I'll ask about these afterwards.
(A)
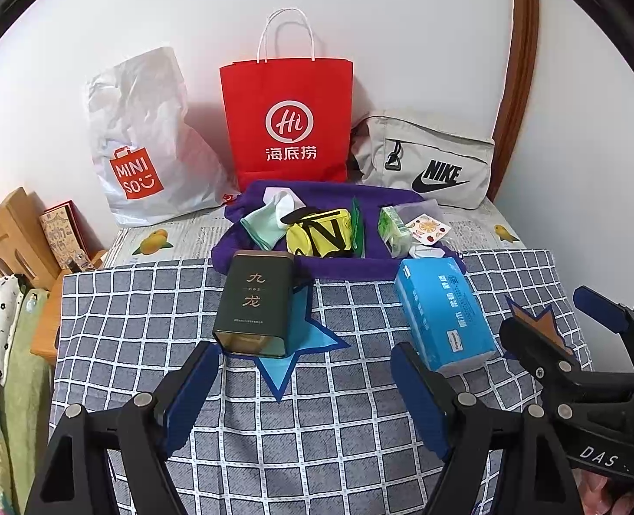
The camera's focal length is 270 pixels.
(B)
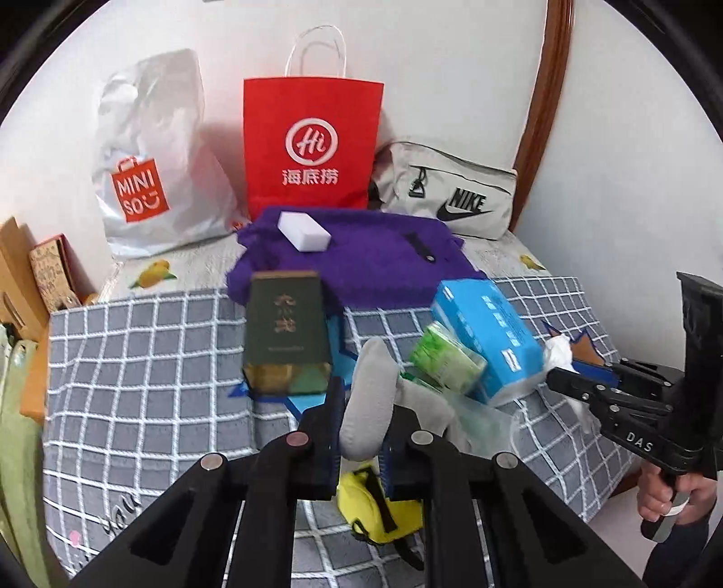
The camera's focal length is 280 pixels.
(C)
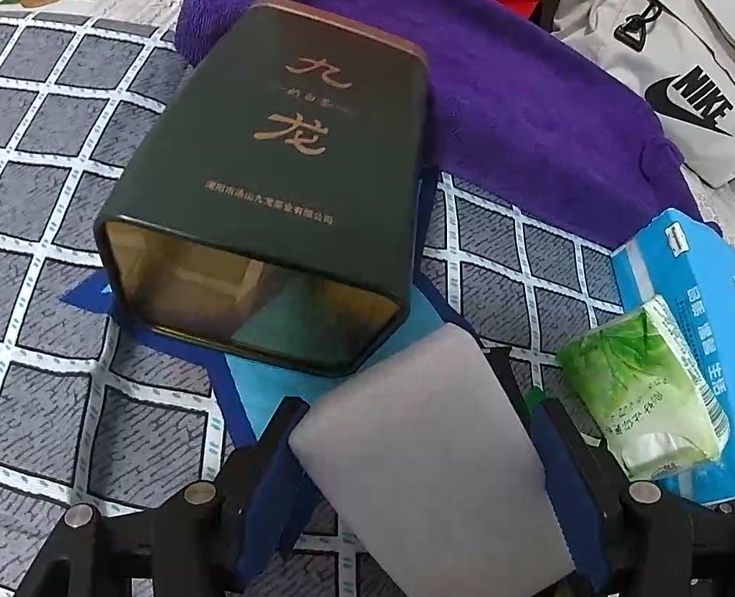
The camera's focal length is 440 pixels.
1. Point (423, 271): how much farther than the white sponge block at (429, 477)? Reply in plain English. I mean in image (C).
By about 8.5 centimeters.
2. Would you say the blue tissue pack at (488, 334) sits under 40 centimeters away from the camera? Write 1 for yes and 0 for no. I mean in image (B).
1
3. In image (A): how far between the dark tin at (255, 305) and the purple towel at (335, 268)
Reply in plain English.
It's about 13.4 centimeters.
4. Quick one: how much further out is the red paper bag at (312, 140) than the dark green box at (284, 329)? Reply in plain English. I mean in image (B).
Just about 14.7 centimeters.
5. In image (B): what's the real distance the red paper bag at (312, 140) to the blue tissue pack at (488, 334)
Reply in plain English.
I get 39.3 centimeters.
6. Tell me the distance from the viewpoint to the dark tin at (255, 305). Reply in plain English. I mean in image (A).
Around 28.2 centimeters.
